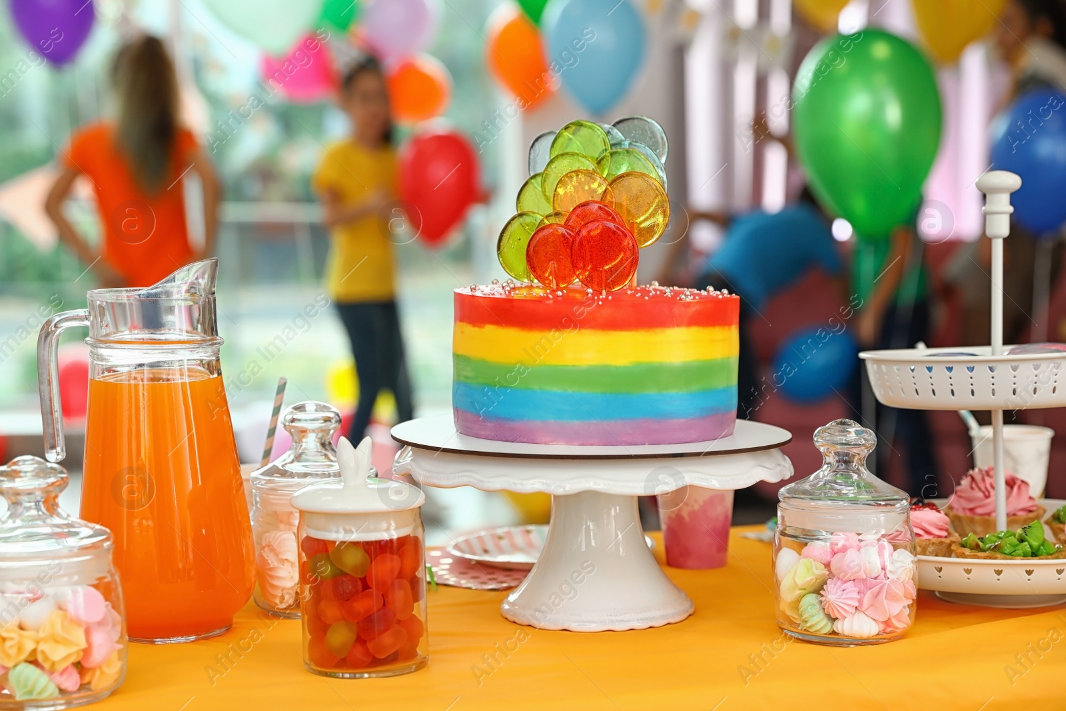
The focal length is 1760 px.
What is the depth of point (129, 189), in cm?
285.2
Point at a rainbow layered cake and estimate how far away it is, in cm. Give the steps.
Pixel: (593, 308)
Endpoints: (586, 122), (596, 442)
Size in the image = √((596 - 586)² + (442 - 122)²) = 320 px
Actual size ≈ 24.3 cm
Distance = focal length · actual size / size in the image = 1760 · 24.3 / 320 = 133.7 cm
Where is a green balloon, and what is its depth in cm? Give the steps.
Pixel: (867, 128)
Endpoints: (861, 34), (875, 236)
Size in the image = √((875 - 861)² + (236 - 34)²) = 202 px
Actual size ≈ 28.8 cm
Distance = focal length · actual size / size in the image = 1760 · 28.8 / 202 = 250.9 cm
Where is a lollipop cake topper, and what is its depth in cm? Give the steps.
Pixel: (587, 206)
Endpoints: (528, 280), (653, 120)
Size in the image = √((653 - 528)² + (280 - 120)²) = 203 px
Actual size ≈ 15.9 cm
Distance = focal length · actual size / size in the image = 1760 · 15.9 / 203 = 137.9 cm
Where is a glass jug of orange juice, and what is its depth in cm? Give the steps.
Pixel: (159, 454)
Endpoints: (130, 291), (191, 640)
Size in the image = √((191 - 130)² + (640 - 291)²) = 354 px
Actual size ≈ 25.3 cm
Distance = focal length · actual size / size in the image = 1760 · 25.3 / 354 = 125.8 cm
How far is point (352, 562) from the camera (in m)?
1.180
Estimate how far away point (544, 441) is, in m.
1.328
